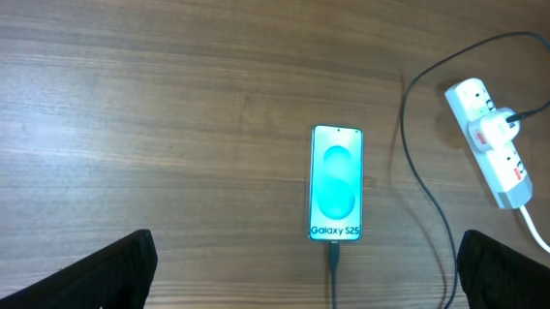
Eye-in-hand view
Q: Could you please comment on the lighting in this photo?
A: The scene is well lit, with a soft sheen of light on the left side of the wooden surface.
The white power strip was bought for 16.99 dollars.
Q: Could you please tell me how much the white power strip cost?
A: The white power strip cost 16.99 dollars.
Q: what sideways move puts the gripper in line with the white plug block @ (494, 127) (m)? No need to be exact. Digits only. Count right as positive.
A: 0.26
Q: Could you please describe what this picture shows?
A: A phone with a lit screen reading "Galaxy S25" lies on a brown wood-grain surface with a cable at its lower end, beside a white power strip with a plug in it, while two dark gripper fingers show at the bottom corners.
